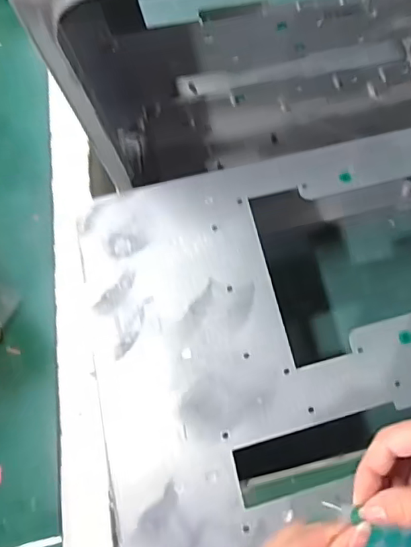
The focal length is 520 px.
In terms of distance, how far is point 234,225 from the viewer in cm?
47.3

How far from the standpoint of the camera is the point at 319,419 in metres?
0.405

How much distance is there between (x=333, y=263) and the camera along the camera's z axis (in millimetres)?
588

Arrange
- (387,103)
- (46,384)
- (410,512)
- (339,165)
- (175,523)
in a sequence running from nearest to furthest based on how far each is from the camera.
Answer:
(410,512) < (175,523) < (339,165) < (46,384) < (387,103)

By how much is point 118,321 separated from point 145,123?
30.3 centimetres

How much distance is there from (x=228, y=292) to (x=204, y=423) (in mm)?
107

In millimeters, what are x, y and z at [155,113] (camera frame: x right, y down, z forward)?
(-59, -197, 655)

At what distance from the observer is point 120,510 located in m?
0.404

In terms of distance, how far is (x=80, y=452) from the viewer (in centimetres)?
56.2

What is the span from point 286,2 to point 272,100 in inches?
6.25

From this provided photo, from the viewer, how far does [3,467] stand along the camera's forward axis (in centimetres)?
56.7

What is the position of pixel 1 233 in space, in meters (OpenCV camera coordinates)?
(-0.238, -0.050, 0.684)

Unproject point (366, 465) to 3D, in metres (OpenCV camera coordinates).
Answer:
(0.096, 0.115, 0.306)

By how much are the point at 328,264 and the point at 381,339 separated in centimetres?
18.3

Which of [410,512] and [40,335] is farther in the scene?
[40,335]

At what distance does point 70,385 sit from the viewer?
0.581 m

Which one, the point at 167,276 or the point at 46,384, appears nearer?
the point at 167,276

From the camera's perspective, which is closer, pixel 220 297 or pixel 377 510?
pixel 377 510

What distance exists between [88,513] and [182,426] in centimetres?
19.0

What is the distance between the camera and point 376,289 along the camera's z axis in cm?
57.5

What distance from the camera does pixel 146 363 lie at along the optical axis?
1.445ft

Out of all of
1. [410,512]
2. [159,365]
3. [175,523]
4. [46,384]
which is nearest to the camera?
[410,512]

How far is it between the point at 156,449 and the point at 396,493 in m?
0.192
